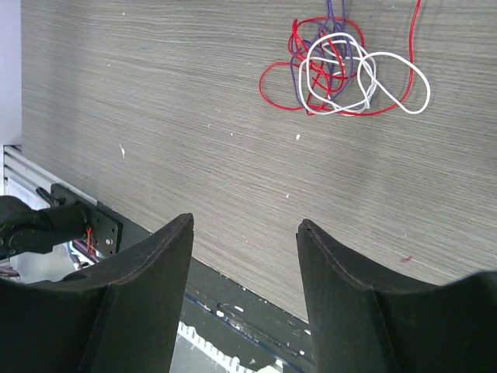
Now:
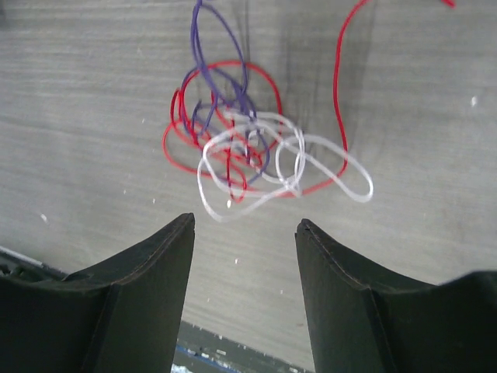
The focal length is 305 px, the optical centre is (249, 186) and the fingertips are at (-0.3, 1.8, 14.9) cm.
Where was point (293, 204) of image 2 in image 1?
[354, 136]
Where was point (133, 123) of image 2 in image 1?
[240, 65]
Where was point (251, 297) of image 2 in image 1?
[291, 237]
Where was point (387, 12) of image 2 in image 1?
out of view
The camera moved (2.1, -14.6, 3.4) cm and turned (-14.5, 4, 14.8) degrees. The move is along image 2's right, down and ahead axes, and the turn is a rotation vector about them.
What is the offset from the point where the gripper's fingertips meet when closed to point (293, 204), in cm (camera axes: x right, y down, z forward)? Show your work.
Same point in image 1: (354, 136)
Lens distortion: small
With the camera's turn undone = (354, 136) rotated by (14.5, -4, -14.8) degrees = (311, 29)
Disparity in y = 29 - 204 = -175 px
Pixels from centre = 29 - 186 = -157 px
Depth = (focal length * move down - pixels from centre * move ahead) / disparity = (305 * (-14.6) - (-157) * 3.4) / (-175) = (-4453 - (-533.8)) / (-175) = -3919.2 / (-175) = 22.4 cm
Right of the camera = (x - centre x) * depth / focal length = (293 - 249) * 22.4 / 305 = 3.2 cm
Down from the camera = (y - centre y) * depth / focal length = (204 - 186) * 22.4 / 305 = 1.3 cm
Offset = (right, down, depth) - fingertips = (3.2, 1.3, 22.4) - (-0.3, 1.8, 14.9) = (3.5, -0.5, 7.5) cm
Is that point where the fingertips would close? no
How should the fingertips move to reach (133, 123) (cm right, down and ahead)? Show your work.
Same point in image 1: (240, 65)
Lens distortion: small
With the camera's turn undone = (240, 65) rotated by (14.5, -4, -14.8) degrees = (169, -27)
Disparity in y = -27 - 123 = -150 px
Pixels from centre = -27 - 186 = -213 px
Depth = (focal length * move down - pixels from centre * move ahead) / disparity = (305 * (-14.6) - (-213) * 3.4) / (-150) = (-4453 - (-724.2)) / (-150) = -3728.8 / (-150) = 24.9 cm
Right of the camera = (x - centre x) * depth / focal length = (133 - 249) * 24.9 / 305 = -9.5 cm
Down from the camera = (y - centre y) * depth / focal length = (123 - 186) * 24.9 / 305 = -5.1 cm
Offset = (right, down, depth) - fingertips = (-9.5, -5.1, 24.9) - (-0.3, 1.8, 14.9) = (-9.2, -6.9, 10.0) cm
Is that point where the fingertips would close? no
